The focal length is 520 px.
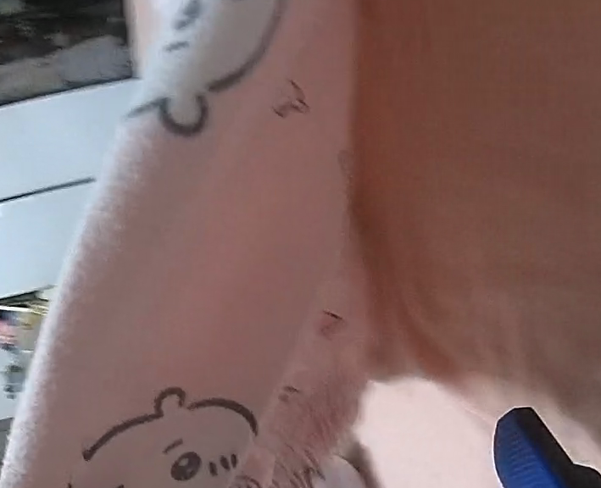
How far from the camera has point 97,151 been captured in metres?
1.945

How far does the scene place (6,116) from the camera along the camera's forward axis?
1811 millimetres

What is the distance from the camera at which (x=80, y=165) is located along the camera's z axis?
1.931 metres

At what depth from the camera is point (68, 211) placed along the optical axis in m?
1.941

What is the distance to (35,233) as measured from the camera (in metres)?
1.904

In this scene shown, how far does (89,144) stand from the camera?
6.340ft

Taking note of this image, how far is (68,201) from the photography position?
1936 mm

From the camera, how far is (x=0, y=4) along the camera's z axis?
1780 millimetres
